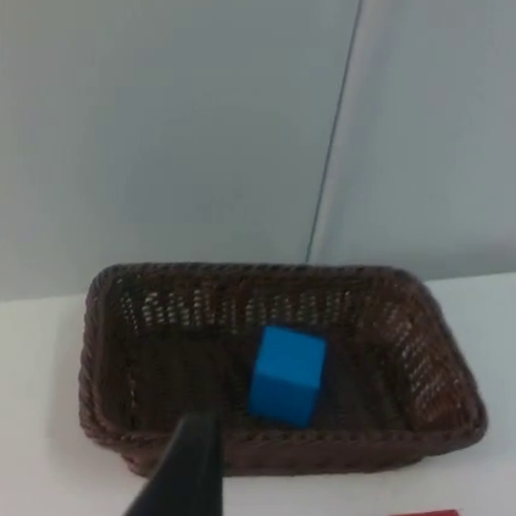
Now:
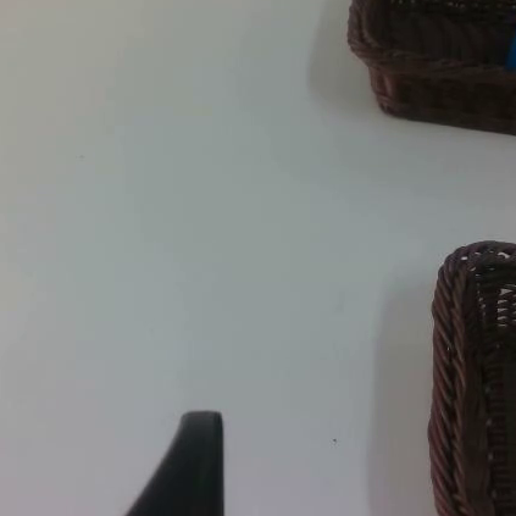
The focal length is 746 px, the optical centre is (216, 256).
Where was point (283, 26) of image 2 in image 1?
[14, 368]
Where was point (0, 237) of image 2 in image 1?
out of view
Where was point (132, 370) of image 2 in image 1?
out of view
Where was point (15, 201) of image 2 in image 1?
out of view
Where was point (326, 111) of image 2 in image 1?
[71, 484]
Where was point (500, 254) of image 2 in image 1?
out of view
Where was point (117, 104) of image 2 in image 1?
out of view
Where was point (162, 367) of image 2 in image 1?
out of view
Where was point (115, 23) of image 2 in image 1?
out of view
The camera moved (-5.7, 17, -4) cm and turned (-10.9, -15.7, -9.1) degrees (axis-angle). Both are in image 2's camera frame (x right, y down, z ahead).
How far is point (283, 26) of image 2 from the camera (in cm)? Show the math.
Match in image 1: (14, 368)
Lens distortion: small
Corrected for the turn = (14, 368) rotated by (10.9, 15.7, 9.1) degrees = (220, 208)
Shift in y = 208 - 26 = 182 px
Pixels from centre = 208 - 256 = -48 px
Depth = (focal length * move down - pixels from centre * move ahead) / shift = (746 * 17 - (-48) * (-4)) / 182 = (12682 - 192) / 182 = 12490 / 182 = 68.6 cm
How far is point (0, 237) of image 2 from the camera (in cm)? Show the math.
Match in image 1: out of view, so can't triangulate
Estimated depth ~ 52.2 cm
